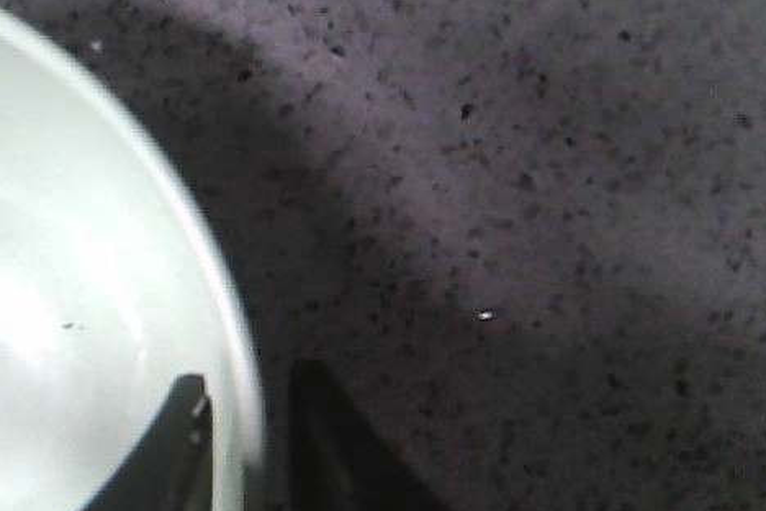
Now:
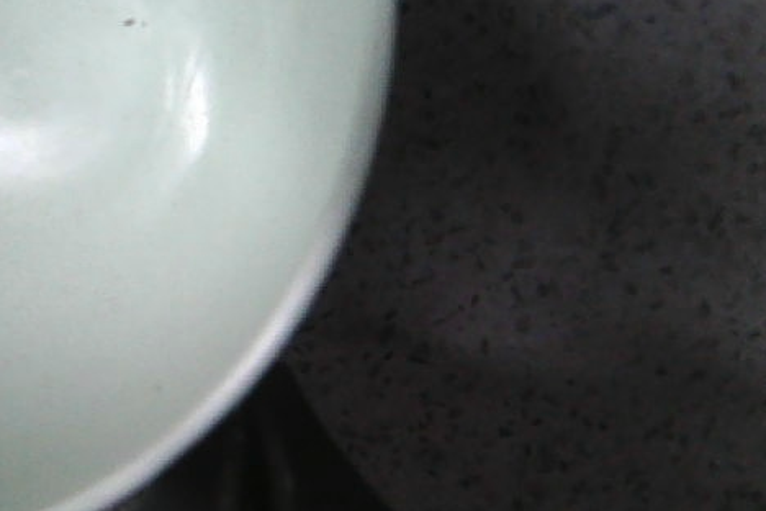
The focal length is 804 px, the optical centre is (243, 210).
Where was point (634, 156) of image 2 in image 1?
[526, 454]
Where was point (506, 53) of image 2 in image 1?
[406, 355]
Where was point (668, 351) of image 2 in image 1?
out of view
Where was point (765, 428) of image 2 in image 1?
out of view
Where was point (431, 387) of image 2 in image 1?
out of view
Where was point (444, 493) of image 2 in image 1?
out of view
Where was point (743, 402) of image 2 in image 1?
out of view
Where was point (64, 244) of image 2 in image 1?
out of view
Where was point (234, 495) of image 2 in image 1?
on the gripper
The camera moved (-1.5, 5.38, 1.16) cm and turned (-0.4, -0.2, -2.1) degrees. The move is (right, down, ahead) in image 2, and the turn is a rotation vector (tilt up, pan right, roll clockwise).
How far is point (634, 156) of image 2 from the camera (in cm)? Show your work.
Match in image 1: (526, 454)
Lens distortion: small
With the camera's turn undone = (526, 454) rotated by (0.4, 0.2, 2.1) degrees = (520, 458)
Shift in y = 458 - 156 = 302 px
Pixels from centre = 458 - 210 = 248 px
Depth = (focal length · move down - pixels from centre · move ahead) / shift = (804 · 5.38 - 248 · 1.16) / 302 = (4325.52 - 287.68) / 302 = 4037.84 / 302 = 13.4 cm
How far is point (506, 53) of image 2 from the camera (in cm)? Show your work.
Match in image 1: (406, 355)
Lens distortion: small
With the camera's turn undone = (406, 355) rotated by (0.4, 0.2, 2.1) degrees = (403, 355)
Shift in y = 355 - 53 = 302 px
Pixels from centre = 355 - 210 = 145 px
Depth = (focal length · move down - pixels from centre · move ahead) / shift = (804 · 5.38 - 145 · 1.16) / 302 = (4325.52 - 168.2) / 302 = 4157.32 / 302 = 13.8 cm
